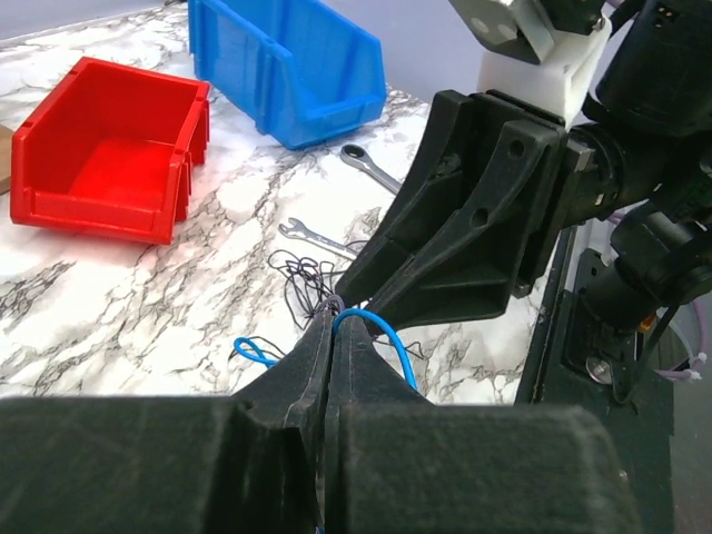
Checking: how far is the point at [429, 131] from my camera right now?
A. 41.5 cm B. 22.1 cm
B. 22.1 cm
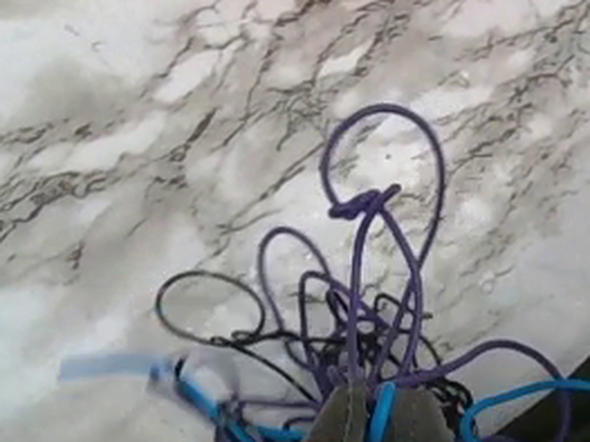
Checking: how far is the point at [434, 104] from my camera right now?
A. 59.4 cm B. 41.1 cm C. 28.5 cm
C. 28.5 cm
